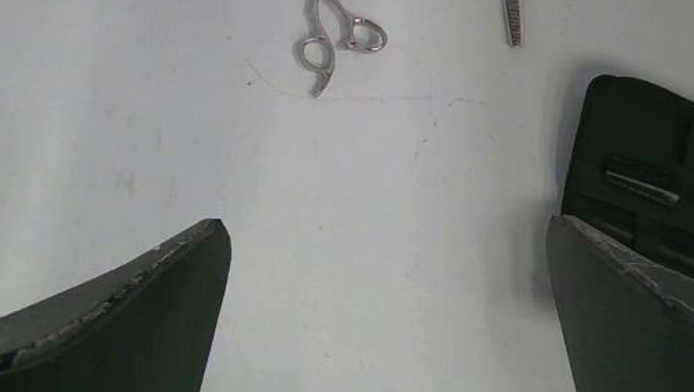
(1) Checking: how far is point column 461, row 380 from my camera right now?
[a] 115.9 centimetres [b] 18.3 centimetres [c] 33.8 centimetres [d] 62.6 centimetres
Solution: [c] 33.8 centimetres
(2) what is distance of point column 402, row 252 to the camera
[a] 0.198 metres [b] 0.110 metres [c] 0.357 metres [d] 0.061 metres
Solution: [c] 0.357 metres
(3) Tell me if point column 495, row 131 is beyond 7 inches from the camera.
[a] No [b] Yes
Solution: [b] Yes
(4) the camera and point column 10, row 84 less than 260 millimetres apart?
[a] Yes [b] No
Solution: [b] No
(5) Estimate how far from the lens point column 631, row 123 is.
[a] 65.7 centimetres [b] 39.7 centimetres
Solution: [b] 39.7 centimetres
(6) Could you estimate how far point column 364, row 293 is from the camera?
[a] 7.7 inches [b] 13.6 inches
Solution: [b] 13.6 inches
